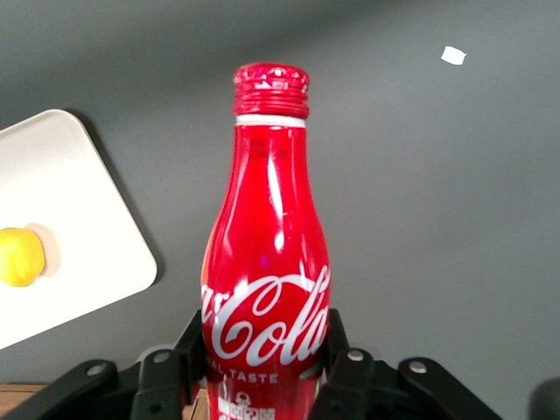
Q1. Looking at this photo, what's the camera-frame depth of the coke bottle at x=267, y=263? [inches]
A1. Around 4 in.

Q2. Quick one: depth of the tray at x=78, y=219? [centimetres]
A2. Roughly 46 cm.

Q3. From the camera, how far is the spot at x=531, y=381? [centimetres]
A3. It's roughly 54 cm from the lens.

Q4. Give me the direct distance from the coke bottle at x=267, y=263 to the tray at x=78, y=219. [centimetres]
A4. Around 45 cm, point to point.

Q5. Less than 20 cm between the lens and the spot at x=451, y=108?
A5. No

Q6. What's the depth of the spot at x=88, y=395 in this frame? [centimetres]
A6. Estimated at 9 cm.

